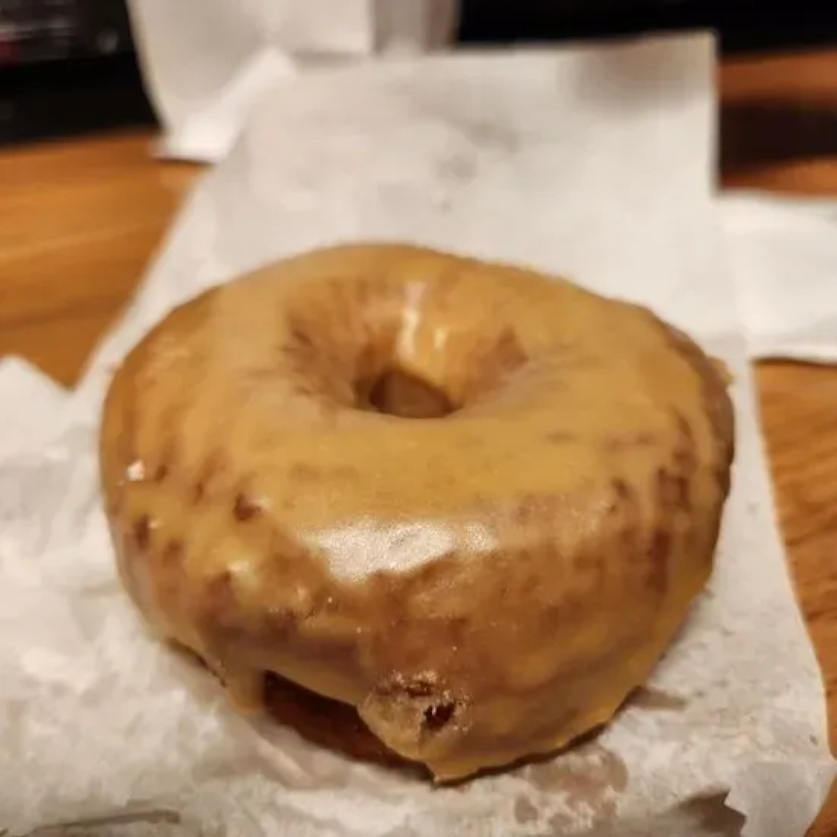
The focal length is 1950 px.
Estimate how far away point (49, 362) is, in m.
0.385
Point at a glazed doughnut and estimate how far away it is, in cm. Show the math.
Pixel: (416, 499)
Endpoints: (101, 458), (717, 531)
Span in pixels = sqrt((717 - 101)^2 + (531 - 458)^2) = 620 px
Physical span: about 9.3 cm
Distance = focal length * physical span / span in pixels = 1950 * 9.3 / 620 = 29.2 cm
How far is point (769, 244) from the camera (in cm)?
41.8
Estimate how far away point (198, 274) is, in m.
0.401
